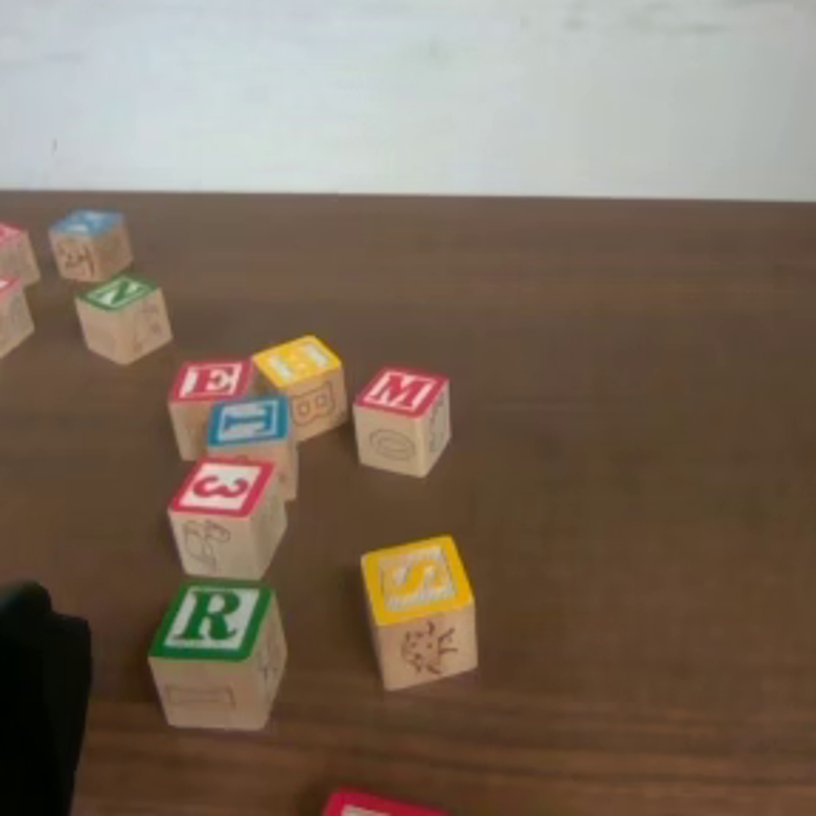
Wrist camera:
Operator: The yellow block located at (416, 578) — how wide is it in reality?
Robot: 3.0 centimetres.
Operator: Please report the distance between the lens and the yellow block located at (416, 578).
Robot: 28.9 centimetres.
